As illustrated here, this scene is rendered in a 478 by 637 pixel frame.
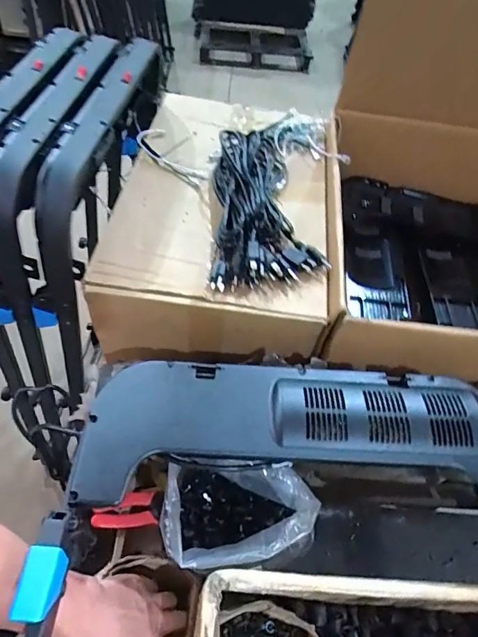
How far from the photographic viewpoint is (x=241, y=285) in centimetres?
56.9

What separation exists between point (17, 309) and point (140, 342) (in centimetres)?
19.1

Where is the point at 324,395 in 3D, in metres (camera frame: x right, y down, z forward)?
(0.099, 0.090, 0.482)

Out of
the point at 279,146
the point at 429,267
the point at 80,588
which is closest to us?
the point at 80,588

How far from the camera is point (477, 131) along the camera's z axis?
781 millimetres

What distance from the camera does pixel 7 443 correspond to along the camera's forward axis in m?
1.313

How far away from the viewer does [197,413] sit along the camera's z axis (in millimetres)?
472

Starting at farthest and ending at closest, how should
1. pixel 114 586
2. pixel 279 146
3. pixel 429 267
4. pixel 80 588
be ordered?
pixel 429 267
pixel 279 146
pixel 114 586
pixel 80 588

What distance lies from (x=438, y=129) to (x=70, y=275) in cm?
71.0

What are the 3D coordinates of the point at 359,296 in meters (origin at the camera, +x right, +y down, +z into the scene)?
(0.219, -0.040, 0.751)

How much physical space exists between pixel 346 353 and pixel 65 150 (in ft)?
1.465

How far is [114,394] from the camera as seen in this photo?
1.583 ft

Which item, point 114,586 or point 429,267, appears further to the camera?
point 429,267

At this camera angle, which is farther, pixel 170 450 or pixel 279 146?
pixel 279 146

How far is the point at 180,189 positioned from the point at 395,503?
0.654 meters

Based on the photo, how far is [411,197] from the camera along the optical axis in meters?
0.901

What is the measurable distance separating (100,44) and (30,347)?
51.3 cm

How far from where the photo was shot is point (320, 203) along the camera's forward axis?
0.698 metres

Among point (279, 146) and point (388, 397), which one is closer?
point (388, 397)

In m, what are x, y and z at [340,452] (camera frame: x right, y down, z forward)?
(0.111, 0.147, 0.451)

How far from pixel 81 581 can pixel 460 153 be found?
37.16 inches

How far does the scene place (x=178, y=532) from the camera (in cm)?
49.1

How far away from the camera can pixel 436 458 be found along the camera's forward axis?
449mm
